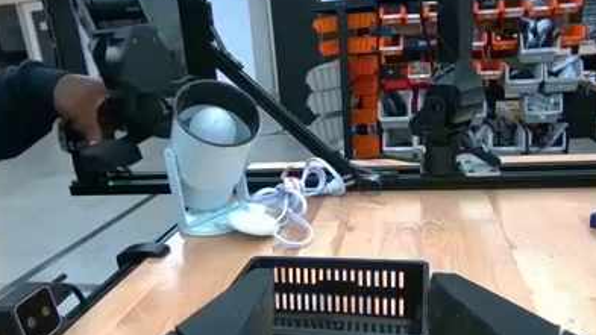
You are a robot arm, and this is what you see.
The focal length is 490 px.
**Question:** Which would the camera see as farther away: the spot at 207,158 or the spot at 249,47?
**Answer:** The spot at 249,47

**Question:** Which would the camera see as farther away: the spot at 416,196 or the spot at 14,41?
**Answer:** The spot at 14,41

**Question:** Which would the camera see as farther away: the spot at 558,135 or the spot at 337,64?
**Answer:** The spot at 337,64

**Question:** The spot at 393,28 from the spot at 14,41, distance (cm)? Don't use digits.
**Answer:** Four hundred twenty-nine centimetres

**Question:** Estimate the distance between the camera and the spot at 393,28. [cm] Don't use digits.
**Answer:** Two hundred fifty-four centimetres

